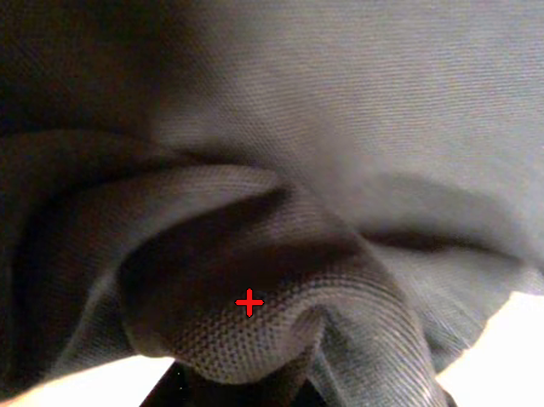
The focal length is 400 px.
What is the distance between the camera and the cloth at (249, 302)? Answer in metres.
Approximately 0.064 meters.
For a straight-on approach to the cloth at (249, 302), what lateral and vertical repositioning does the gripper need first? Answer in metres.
Right: 0.003 meters; up: 0.032 meters.
